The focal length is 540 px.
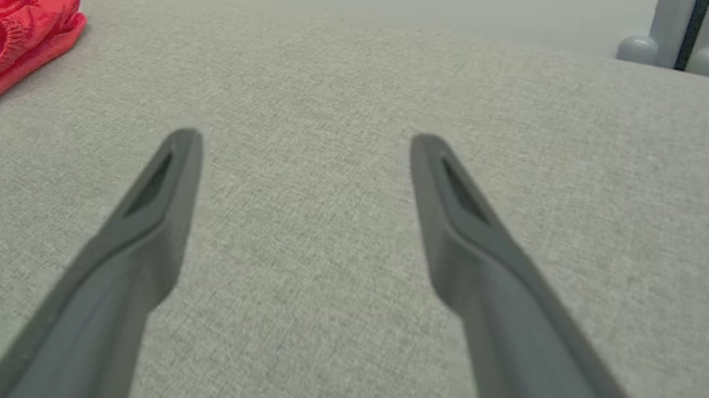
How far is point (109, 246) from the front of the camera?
0.077m

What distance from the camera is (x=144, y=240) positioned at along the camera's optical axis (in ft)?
0.259

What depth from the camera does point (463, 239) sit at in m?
0.085

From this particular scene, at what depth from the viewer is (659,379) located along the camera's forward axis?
189 millimetres

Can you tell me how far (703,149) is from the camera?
0.276 metres

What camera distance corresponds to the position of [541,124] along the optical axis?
0.292m

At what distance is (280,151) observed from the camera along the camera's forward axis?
0.929 ft

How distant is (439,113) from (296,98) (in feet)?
0.285

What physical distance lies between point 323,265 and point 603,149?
0.154 m

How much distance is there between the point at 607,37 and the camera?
60.4cm

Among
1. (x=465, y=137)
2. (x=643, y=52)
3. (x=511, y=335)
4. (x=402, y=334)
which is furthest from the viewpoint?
(x=643, y=52)

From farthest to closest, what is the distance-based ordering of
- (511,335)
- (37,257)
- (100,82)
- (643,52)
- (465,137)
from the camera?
(643,52), (100,82), (465,137), (37,257), (511,335)

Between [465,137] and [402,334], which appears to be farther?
[465,137]

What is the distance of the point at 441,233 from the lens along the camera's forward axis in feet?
0.292

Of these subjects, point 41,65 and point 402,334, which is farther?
point 41,65

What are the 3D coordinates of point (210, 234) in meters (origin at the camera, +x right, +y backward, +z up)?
(-0.066, -0.244, -0.016)

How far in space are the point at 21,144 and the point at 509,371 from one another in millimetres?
327

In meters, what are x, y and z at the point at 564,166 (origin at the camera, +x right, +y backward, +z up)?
(0.101, -0.264, 0.016)

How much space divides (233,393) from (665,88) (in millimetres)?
296

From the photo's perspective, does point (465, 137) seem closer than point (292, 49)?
Yes

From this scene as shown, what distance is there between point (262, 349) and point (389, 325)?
0.048 metres

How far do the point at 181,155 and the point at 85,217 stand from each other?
0.637 ft

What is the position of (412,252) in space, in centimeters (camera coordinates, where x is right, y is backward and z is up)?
(2.4, -23.0, -2.1)
